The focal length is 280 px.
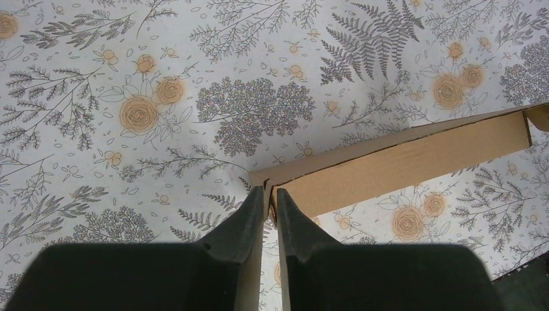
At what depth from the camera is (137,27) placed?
299 millimetres

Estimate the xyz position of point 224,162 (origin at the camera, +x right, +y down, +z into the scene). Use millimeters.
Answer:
(-56, 5, 303)

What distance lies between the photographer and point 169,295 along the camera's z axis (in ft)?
0.10

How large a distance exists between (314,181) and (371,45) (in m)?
0.24

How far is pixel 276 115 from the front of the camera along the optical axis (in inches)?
12.36

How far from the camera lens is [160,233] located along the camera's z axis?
0.946 ft

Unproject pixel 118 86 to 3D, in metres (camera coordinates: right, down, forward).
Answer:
(-0.167, -0.076, 0.292)

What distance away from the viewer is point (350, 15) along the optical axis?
33.5 centimetres

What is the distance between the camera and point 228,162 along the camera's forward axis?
30.3 centimetres

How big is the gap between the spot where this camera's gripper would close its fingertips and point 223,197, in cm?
16.2

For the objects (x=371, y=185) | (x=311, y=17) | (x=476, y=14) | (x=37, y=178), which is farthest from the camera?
(x=476, y=14)

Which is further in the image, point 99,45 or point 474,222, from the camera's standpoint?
point 474,222

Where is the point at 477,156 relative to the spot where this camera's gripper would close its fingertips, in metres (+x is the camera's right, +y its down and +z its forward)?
(0.145, -0.020, 0.046)

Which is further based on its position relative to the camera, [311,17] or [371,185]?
[311,17]

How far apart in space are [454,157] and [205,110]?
235 millimetres

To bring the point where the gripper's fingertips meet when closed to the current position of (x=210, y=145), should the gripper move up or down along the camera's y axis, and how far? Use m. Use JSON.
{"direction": "up", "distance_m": 0.033}

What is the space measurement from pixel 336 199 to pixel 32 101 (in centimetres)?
31.6

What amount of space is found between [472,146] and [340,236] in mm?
169

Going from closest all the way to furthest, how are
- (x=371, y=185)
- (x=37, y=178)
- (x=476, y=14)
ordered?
(x=371, y=185), (x=37, y=178), (x=476, y=14)

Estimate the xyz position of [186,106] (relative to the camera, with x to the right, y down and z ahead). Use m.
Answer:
(-0.097, -0.056, 0.301)

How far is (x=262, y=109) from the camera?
1.025ft

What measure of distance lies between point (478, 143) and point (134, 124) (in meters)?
0.31

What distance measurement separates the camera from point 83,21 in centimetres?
29.2

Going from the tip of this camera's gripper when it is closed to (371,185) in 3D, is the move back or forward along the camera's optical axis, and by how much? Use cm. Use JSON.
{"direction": "forward", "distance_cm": 3.3}

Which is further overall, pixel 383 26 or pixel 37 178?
pixel 383 26

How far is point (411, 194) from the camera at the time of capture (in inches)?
12.99

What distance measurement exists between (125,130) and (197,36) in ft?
0.42
